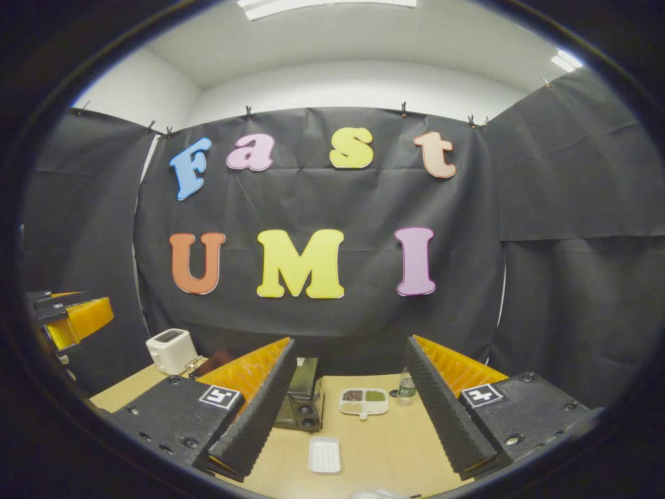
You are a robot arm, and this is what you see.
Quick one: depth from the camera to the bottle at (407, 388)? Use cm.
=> Approximately 51 cm
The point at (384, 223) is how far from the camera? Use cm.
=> Approximately 84 cm
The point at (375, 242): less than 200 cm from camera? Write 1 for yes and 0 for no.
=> 1
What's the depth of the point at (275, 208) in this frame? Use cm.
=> Approximately 86 cm
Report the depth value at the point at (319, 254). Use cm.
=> Approximately 85 cm
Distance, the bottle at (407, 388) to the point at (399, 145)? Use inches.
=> Approximately 42 in
